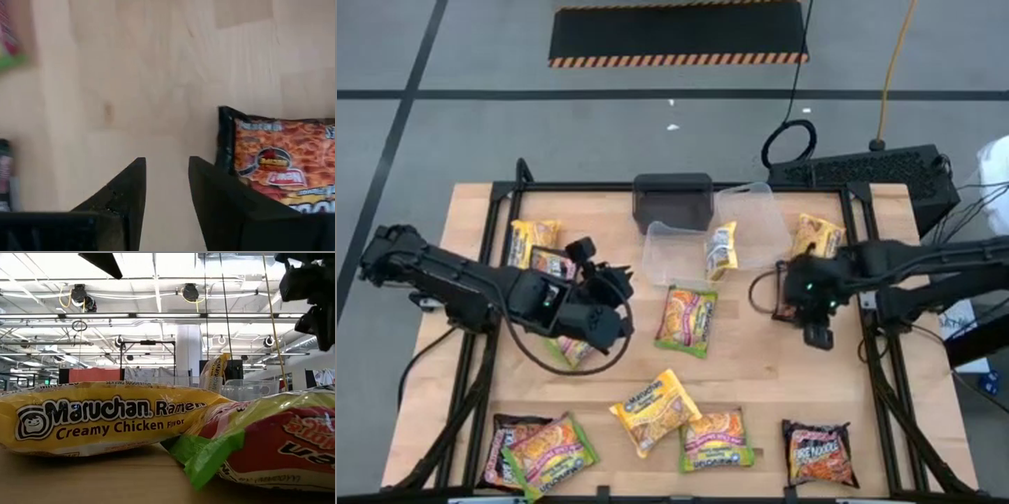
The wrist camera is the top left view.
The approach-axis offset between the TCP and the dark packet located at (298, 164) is 2 inches.
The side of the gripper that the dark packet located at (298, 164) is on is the right.
